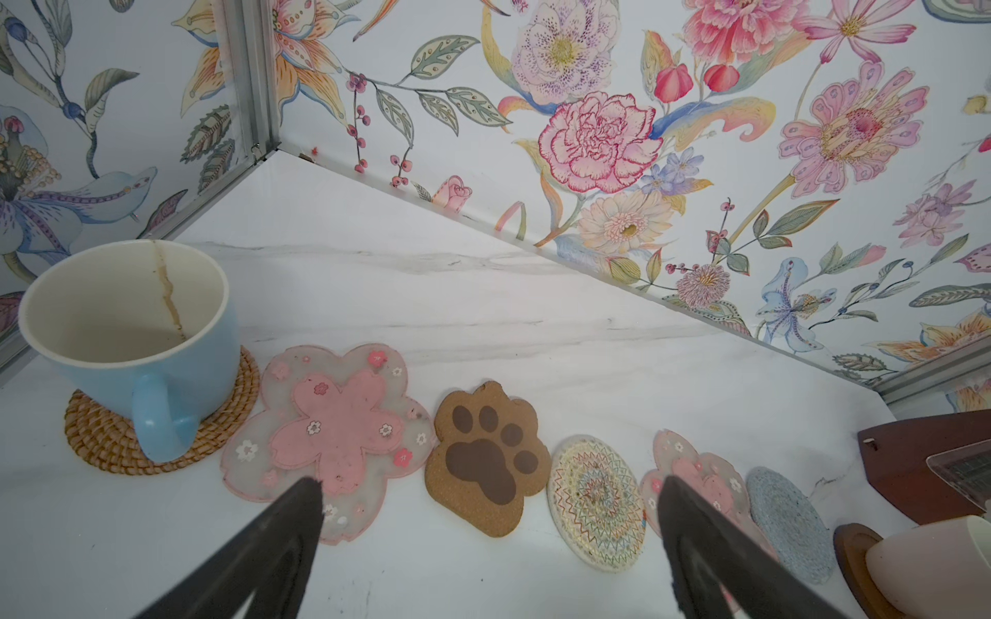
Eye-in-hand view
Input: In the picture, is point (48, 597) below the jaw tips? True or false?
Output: true
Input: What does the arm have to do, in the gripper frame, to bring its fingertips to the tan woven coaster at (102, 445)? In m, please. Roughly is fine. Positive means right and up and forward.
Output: [-0.25, -0.09, 0.11]
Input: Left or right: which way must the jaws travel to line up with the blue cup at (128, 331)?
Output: left
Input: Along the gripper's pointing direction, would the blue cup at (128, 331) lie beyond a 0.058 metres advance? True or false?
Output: true
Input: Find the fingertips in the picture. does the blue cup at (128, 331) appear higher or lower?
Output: higher
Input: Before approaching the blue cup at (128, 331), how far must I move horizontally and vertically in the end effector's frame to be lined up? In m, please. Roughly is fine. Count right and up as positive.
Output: [-0.24, -0.03]
